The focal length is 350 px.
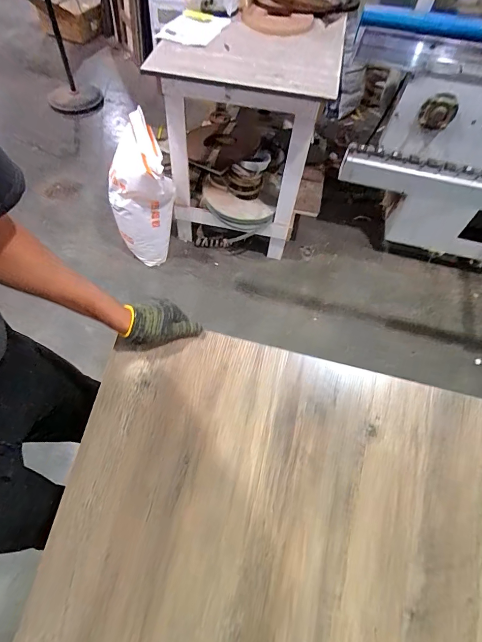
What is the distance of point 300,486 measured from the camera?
0.61 metres

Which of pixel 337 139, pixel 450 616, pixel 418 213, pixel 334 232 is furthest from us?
pixel 337 139

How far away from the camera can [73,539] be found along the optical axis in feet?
1.81

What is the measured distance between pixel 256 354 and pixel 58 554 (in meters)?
0.48

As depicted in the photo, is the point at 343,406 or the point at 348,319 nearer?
the point at 343,406

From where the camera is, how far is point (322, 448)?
626mm

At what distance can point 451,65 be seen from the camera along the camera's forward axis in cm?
138.0

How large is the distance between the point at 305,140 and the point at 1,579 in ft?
6.16

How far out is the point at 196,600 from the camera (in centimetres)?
53.5

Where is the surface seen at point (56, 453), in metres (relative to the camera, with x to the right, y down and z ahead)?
(-0.707, 0.508, 1.273)

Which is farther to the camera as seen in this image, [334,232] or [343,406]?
[334,232]

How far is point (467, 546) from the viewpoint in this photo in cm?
59.7

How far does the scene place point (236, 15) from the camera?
5.194 feet

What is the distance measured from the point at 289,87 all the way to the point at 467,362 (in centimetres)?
141.0

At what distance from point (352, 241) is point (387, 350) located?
0.73m

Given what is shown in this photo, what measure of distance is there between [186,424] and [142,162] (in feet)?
4.22

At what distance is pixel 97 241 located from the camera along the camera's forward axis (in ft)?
6.44

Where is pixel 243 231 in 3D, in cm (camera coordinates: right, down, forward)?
(1.0, -45.3, 182.7)

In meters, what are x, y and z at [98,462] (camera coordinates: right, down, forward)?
(-0.255, 0.255, 0.599)

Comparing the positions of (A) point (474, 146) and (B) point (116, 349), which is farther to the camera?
(A) point (474, 146)

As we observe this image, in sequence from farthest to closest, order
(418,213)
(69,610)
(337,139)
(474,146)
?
(337,139) > (418,213) > (474,146) > (69,610)

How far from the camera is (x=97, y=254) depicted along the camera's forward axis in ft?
6.35

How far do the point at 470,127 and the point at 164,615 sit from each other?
1845 mm
